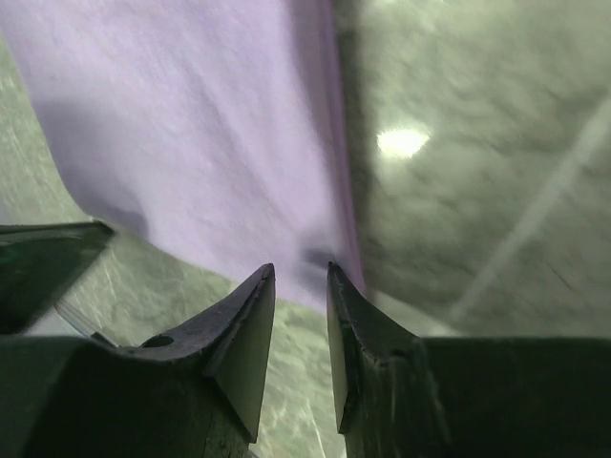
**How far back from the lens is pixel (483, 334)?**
around 0.126 metres

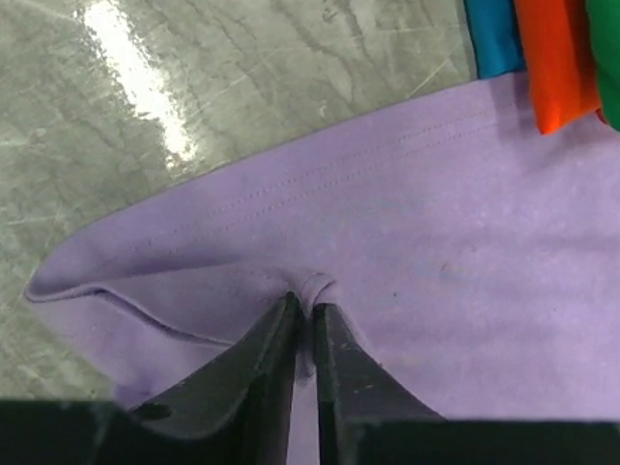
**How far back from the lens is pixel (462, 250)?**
around 0.224 metres

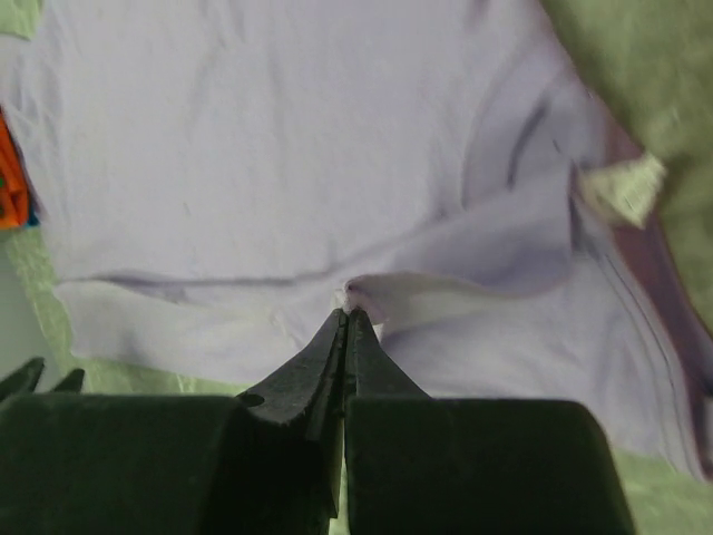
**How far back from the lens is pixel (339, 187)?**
around 0.261 metres

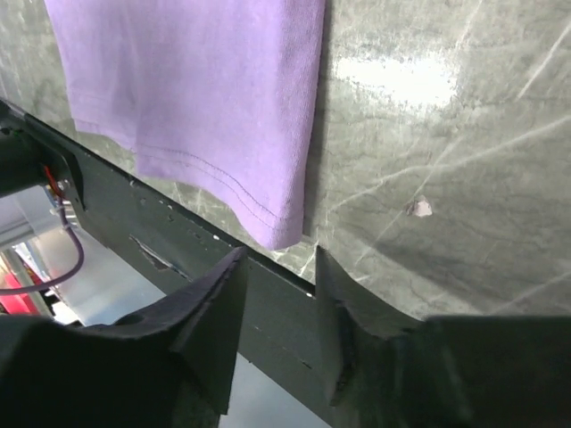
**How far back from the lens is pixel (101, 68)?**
around 0.240 metres

